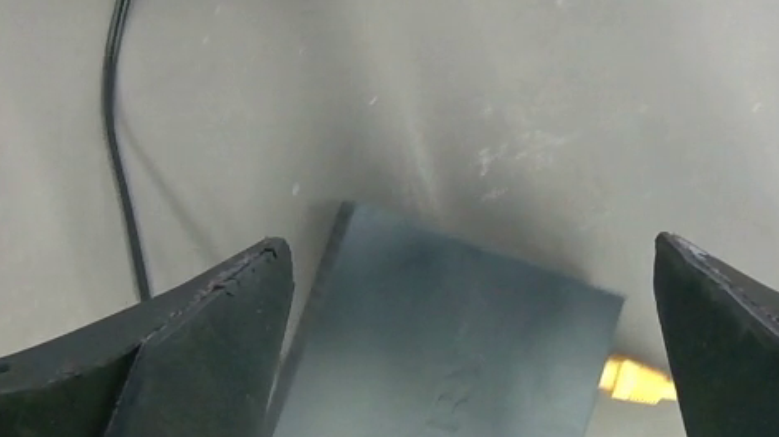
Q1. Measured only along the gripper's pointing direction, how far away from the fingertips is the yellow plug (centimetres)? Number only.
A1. 1.0

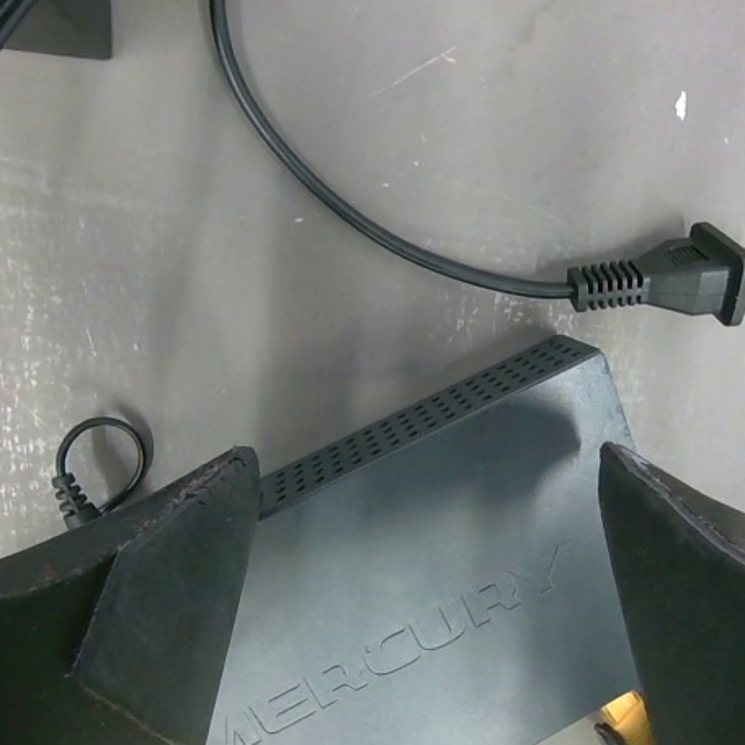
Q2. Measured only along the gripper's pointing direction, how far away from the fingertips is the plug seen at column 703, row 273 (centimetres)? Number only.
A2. 4.1

